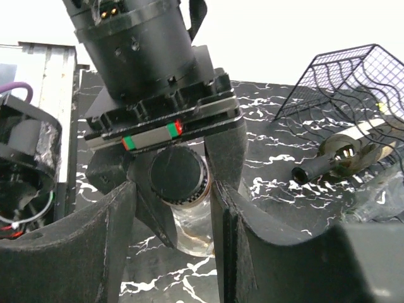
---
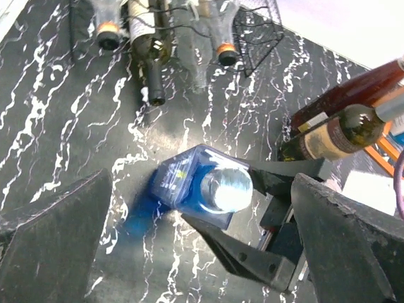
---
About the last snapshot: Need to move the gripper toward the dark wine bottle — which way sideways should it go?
Right

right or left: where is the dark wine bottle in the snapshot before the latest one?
Right

